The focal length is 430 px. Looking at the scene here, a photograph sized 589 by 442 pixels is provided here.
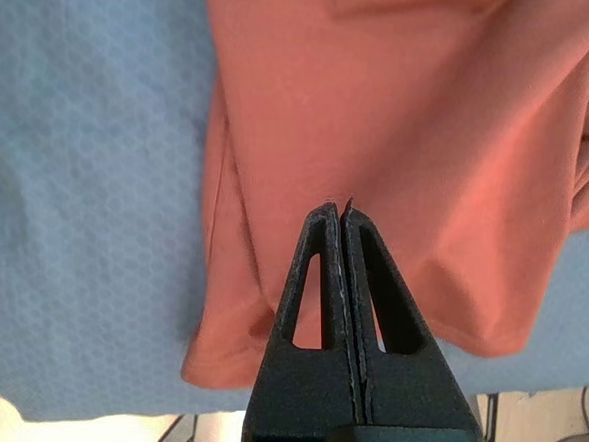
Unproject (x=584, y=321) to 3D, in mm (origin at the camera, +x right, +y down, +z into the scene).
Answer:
(222, 77, 326)

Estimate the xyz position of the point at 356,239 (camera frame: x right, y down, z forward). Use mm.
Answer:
(16, 5, 115)

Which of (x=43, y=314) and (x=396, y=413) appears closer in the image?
(x=396, y=413)

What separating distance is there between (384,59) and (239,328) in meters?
0.156

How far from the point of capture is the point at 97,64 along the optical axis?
8.05 inches

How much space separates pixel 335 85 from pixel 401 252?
3.51 inches

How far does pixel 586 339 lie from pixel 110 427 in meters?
0.821

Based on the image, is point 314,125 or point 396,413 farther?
point 314,125

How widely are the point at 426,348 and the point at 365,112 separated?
16.1 centimetres

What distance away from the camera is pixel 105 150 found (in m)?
0.213

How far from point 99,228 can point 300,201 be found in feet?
0.341

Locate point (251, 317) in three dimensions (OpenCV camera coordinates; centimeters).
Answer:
(-2.2, 4.9, 22.2)

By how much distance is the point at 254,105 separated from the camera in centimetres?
20.7

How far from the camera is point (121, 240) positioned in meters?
0.225

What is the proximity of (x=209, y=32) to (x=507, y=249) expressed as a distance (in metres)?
0.198

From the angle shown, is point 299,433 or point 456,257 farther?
point 456,257

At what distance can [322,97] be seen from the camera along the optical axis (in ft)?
0.717

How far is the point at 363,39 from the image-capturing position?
0.220 metres

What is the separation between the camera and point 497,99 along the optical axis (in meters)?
0.210

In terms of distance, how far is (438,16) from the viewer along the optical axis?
0.229 metres

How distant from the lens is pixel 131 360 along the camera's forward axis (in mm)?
250
